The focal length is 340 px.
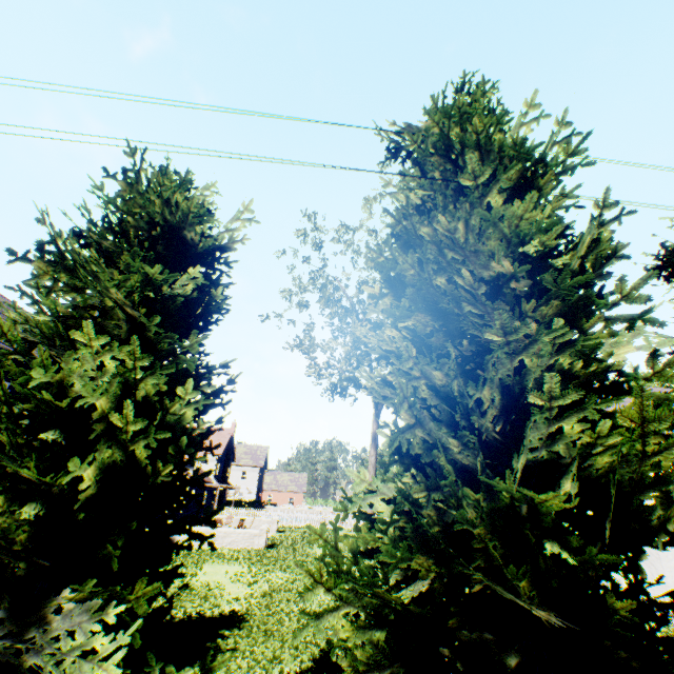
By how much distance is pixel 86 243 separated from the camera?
4.80 meters

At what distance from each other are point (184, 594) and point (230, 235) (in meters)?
11.6

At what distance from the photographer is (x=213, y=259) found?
525cm

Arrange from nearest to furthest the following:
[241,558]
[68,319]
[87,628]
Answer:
[87,628] → [68,319] → [241,558]

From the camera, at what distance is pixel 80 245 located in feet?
15.8

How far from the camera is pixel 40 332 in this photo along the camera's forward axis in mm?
3900

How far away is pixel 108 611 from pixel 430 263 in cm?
454

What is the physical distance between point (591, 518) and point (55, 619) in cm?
534

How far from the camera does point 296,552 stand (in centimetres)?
1723

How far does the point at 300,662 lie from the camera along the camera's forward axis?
783 centimetres

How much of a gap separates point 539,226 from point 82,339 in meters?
5.41

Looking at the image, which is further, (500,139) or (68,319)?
(500,139)

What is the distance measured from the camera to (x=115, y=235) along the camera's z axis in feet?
15.4

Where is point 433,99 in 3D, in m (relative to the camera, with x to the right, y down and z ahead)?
(1.90, -4.69, 6.65)

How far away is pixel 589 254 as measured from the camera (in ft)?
15.1

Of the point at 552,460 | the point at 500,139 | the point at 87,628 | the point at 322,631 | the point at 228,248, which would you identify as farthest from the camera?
the point at 228,248

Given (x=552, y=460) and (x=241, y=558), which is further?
(x=241, y=558)

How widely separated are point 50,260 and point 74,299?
0.94 m

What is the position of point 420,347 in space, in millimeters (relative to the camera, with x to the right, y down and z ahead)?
(1268, 152, 5105)

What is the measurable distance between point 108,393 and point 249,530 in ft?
58.9

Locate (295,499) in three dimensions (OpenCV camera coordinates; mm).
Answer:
(-9698, 37931, 78562)

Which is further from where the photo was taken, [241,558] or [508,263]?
[241,558]

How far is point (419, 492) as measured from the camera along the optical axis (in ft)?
11.1
